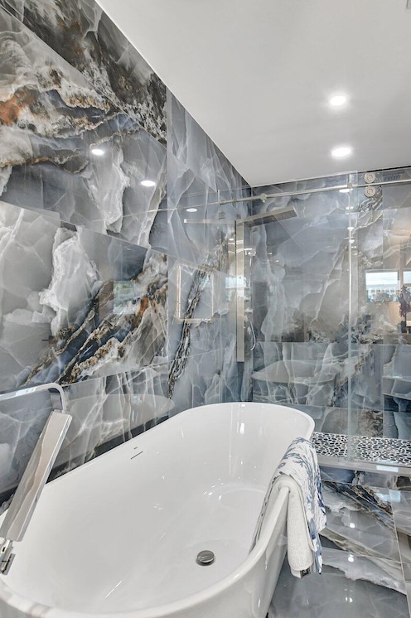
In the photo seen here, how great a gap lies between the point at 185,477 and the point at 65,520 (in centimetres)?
86

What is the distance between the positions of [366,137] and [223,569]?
2961 mm

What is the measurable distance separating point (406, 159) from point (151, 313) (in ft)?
8.81

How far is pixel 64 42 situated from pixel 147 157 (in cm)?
59

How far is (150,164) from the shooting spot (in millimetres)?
2035

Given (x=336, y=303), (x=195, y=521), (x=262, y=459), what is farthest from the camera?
(x=336, y=303)

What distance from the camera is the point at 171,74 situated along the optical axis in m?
2.16

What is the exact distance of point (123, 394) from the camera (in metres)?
1.77

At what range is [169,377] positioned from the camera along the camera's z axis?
219 cm

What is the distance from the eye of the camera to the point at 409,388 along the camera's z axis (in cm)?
321

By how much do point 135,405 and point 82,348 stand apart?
49 centimetres

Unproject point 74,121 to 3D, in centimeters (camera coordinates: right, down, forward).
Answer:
(-51, -73, 153)

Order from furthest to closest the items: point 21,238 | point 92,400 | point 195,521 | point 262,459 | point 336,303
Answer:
point 336,303, point 262,459, point 195,521, point 92,400, point 21,238

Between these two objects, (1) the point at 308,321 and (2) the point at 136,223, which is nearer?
(2) the point at 136,223

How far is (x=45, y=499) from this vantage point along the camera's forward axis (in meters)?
1.23

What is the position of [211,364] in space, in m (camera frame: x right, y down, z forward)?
(0.05, 0.43, 2.83)

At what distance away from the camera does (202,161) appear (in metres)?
2.73

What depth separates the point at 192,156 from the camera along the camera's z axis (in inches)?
101

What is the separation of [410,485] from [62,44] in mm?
3176

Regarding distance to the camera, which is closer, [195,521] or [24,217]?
[24,217]

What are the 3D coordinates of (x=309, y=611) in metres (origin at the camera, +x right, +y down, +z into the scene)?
(0.44, 1.29, 1.47)

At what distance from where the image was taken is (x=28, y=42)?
1363mm

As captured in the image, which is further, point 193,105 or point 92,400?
point 193,105
